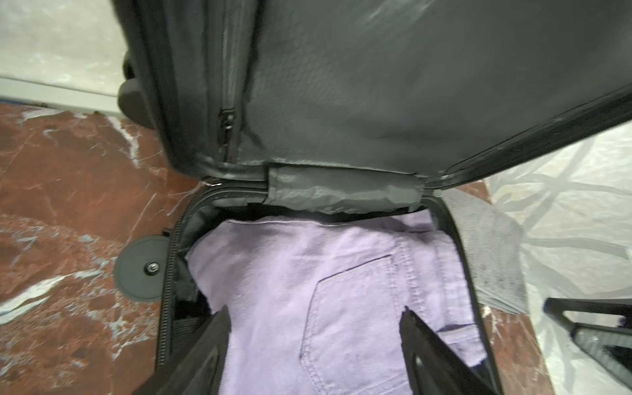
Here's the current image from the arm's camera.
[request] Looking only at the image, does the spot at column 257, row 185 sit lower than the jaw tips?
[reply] no
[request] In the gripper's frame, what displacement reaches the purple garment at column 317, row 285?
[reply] 0.004 meters right / 0.105 meters down / 0.117 meters forward
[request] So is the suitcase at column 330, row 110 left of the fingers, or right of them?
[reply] right
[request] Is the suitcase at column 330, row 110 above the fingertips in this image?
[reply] yes
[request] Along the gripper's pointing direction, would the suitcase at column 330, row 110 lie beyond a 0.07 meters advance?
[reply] yes
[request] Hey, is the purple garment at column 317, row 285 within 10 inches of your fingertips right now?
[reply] yes
